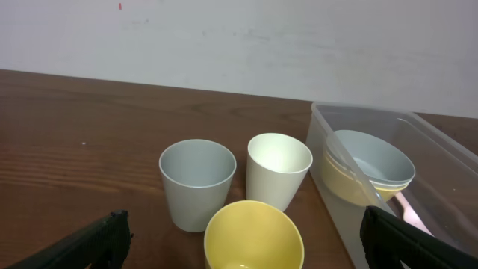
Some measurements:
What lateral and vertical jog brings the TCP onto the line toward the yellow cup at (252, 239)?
1.2 centimeters to the right and 11.5 centimeters down
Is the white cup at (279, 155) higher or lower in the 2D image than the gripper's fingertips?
higher
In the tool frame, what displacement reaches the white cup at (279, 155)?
5.1 centimeters to the right, 9.4 centimeters down and 20.6 centimeters forward
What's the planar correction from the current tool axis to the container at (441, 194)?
28.1 centimeters to the right and 15.1 centimeters down
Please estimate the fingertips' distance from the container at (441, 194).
37.4 centimeters
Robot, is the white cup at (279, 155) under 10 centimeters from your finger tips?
no
